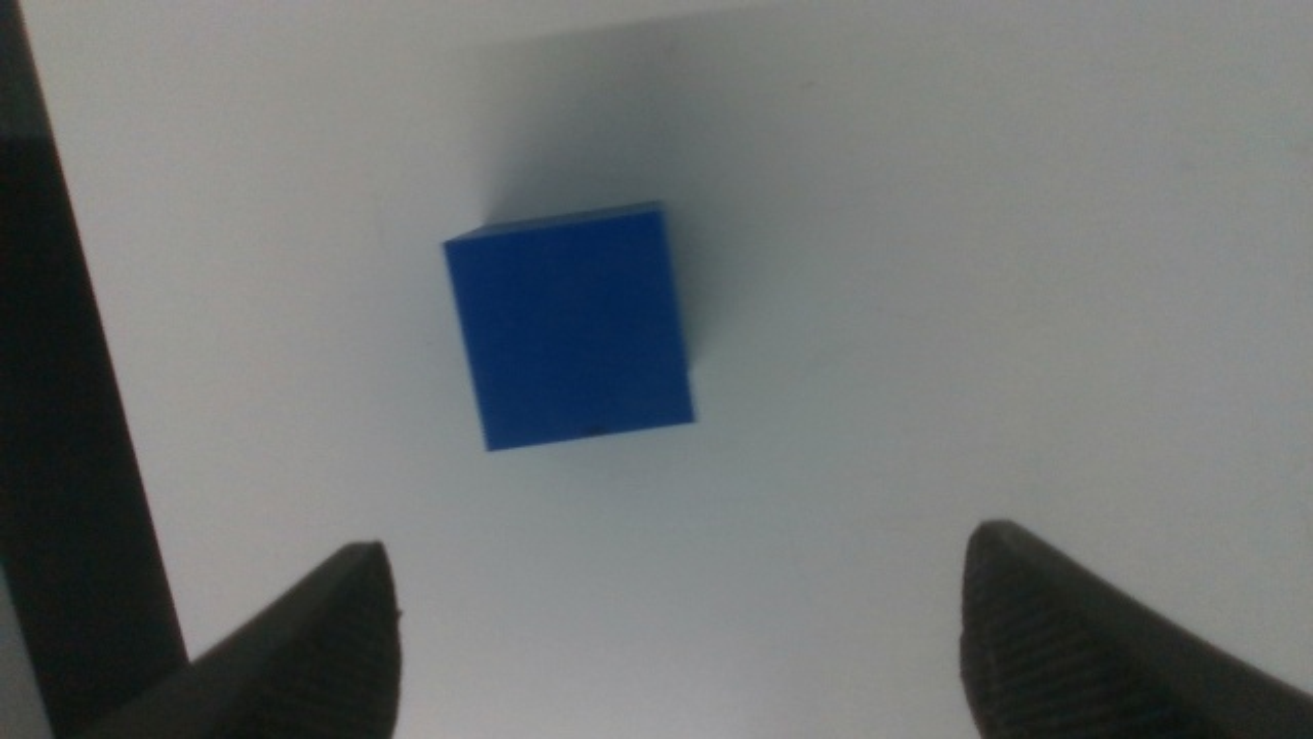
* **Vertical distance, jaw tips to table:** 14.4 cm
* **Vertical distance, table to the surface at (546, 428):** 5.3 cm
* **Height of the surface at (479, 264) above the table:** 5.1 cm
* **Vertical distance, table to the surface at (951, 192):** 0.0 cm
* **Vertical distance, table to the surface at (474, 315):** 5.2 cm
